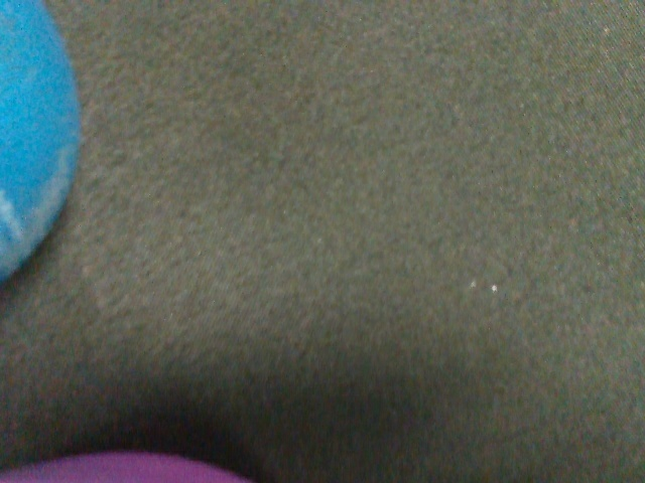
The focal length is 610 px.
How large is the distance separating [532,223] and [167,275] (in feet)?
0.227

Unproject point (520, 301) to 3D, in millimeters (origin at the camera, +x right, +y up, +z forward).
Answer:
(37, -11, 115)

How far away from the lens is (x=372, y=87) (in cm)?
11.6

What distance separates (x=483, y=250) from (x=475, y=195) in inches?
0.41

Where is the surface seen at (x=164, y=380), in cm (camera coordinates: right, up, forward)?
(-3.0, -2.6, 11.5)

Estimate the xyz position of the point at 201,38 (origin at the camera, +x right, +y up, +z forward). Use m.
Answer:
(-0.023, 0.038, 0.116)

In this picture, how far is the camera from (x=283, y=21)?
0.381 feet

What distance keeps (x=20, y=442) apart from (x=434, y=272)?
0.275 ft

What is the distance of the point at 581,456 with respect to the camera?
11.5 cm

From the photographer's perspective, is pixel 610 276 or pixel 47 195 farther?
pixel 610 276

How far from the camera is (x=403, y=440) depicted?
0.379ft

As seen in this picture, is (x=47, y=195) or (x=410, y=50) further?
(x=410, y=50)

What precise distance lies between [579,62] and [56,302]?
0.352 feet

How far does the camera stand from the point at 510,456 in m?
0.115

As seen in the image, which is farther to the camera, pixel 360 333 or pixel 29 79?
pixel 360 333

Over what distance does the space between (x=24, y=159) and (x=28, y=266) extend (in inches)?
1.70

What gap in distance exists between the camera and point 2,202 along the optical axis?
78 millimetres

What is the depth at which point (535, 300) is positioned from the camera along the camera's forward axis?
0.115m

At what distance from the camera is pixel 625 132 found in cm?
11.5

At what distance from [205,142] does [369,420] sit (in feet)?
0.200

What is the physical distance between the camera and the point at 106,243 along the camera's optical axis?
0.116 meters
